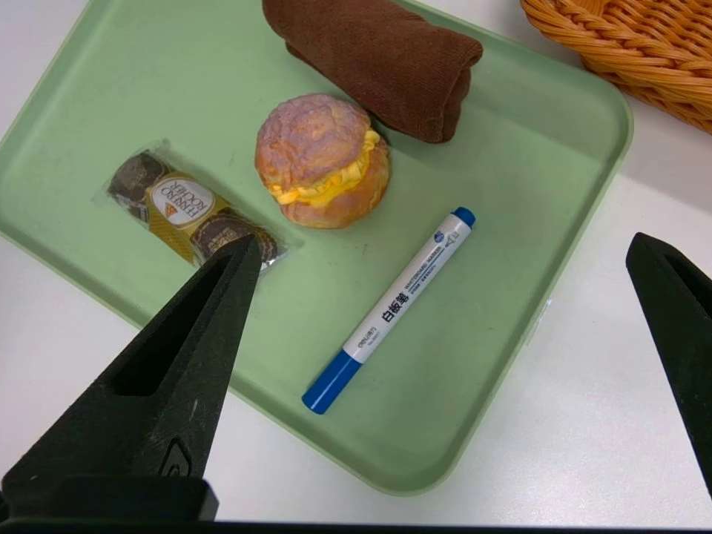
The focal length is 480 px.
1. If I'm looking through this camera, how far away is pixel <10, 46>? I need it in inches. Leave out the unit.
15.6
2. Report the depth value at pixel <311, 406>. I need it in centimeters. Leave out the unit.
27.6
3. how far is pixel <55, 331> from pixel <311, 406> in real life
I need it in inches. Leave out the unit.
7.7
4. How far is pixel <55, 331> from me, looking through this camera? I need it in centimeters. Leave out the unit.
34.6
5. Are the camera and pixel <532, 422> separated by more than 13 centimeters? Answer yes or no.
yes
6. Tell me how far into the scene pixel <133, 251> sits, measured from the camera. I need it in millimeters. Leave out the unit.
338
